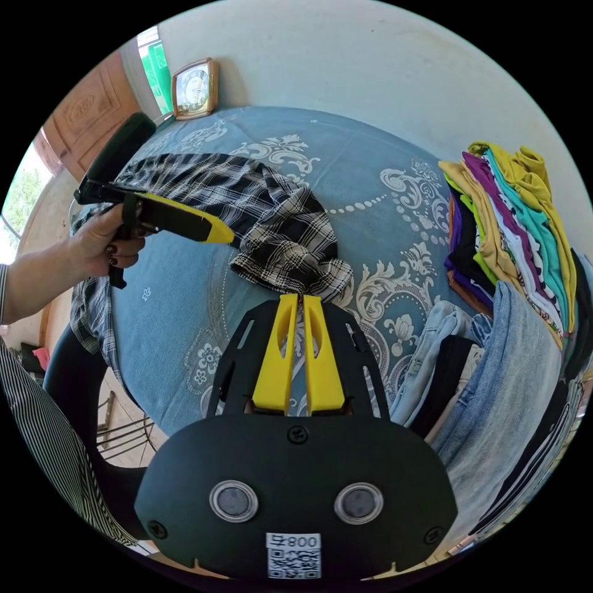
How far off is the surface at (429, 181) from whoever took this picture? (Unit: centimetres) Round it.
About 28 cm
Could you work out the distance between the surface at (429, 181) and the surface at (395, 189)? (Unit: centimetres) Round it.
About 14 cm
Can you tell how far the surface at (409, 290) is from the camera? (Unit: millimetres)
About 207 mm
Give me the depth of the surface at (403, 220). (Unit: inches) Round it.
About 10 in
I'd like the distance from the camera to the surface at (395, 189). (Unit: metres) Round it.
About 0.26 m
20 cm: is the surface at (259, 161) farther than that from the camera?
Yes
